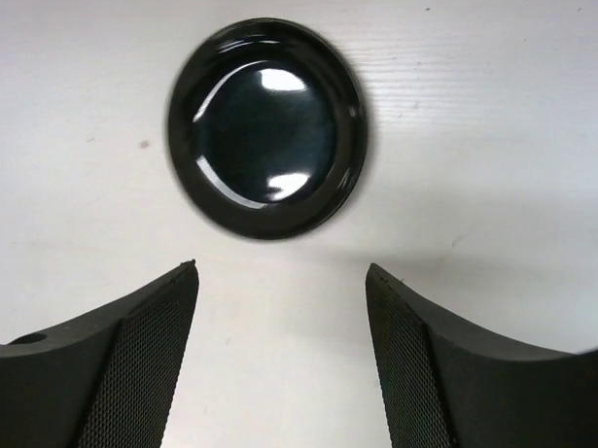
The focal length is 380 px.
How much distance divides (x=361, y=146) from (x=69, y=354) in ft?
0.701

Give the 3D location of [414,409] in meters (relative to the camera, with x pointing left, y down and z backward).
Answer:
(-0.027, 0.043, -0.088)

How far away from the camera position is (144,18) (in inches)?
11.38

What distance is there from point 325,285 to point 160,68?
8.24 inches

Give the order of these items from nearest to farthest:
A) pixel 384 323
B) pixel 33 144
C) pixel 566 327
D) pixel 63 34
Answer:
pixel 384 323, pixel 566 327, pixel 63 34, pixel 33 144

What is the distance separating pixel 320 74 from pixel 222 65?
0.071 meters

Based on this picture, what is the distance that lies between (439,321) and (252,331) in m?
0.248

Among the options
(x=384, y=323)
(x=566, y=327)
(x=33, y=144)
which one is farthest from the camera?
(x=33, y=144)

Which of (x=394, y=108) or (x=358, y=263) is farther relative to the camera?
(x=358, y=263)

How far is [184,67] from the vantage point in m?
0.268

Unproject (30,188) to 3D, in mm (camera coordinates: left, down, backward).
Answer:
(257, -35, -360)

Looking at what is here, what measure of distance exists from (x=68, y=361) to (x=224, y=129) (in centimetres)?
23.4

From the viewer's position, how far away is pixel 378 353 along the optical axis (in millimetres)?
125

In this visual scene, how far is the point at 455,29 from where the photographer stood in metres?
0.230

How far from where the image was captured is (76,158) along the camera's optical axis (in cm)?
33.6

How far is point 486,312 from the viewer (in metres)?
0.257

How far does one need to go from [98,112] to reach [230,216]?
0.151 meters

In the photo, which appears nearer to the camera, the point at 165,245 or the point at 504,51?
the point at 504,51

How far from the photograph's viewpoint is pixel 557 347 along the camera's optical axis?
0.249 meters

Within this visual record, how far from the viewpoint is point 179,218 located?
31.6 centimetres

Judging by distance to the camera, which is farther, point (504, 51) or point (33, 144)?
point (33, 144)

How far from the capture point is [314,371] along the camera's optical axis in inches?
12.08

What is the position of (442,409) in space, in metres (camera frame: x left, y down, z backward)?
(-0.027, 0.035, -0.071)
